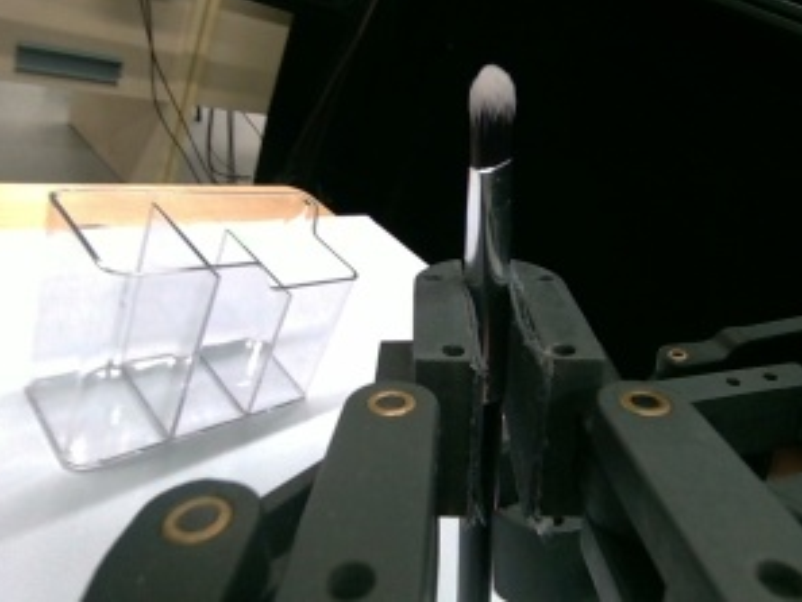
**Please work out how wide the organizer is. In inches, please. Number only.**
5.1

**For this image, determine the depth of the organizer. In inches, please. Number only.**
8.8

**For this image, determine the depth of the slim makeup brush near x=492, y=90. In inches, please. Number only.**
3.4

